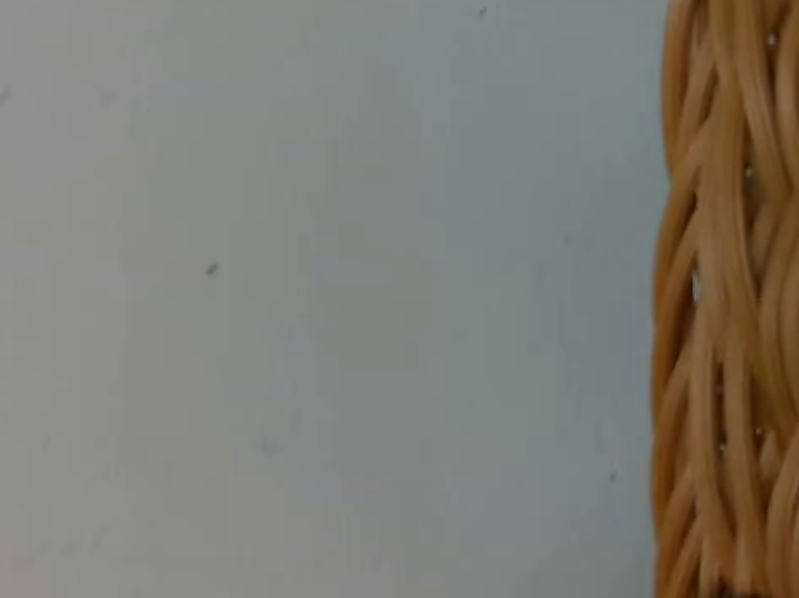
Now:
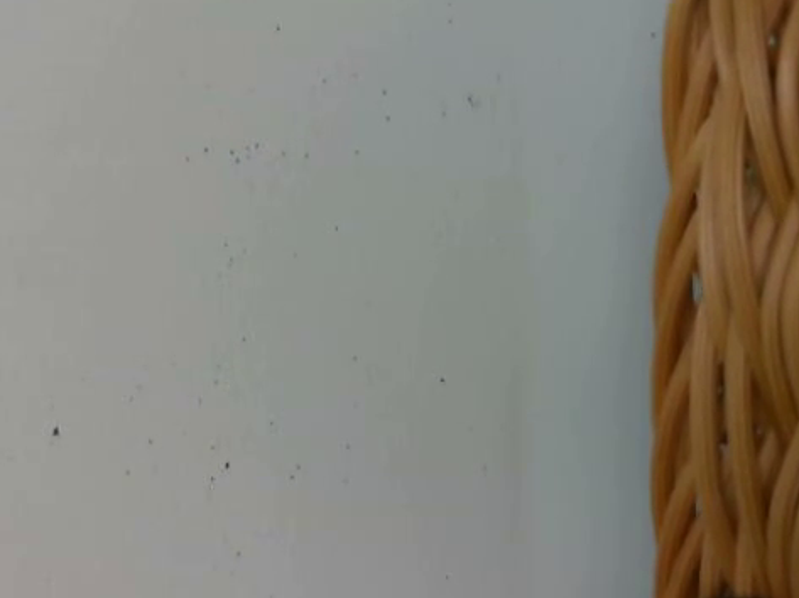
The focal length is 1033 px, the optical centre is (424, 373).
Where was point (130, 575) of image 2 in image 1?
out of view
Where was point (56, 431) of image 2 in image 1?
out of view
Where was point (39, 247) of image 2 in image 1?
out of view
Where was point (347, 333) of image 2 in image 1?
out of view
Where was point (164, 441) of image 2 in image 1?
out of view
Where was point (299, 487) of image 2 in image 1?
out of view
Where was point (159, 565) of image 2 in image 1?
out of view
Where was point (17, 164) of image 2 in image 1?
out of view
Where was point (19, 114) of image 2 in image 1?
out of view
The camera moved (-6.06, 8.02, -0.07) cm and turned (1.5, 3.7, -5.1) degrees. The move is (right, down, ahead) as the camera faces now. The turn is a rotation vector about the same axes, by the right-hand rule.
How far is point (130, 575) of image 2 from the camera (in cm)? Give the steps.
Match in image 1: out of view, so can't triangulate
Depth by eye ≈ 19.3 cm
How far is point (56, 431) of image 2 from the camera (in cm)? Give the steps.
Match in image 1: out of view, so can't triangulate
Depth by eye ≈ 18.6 cm
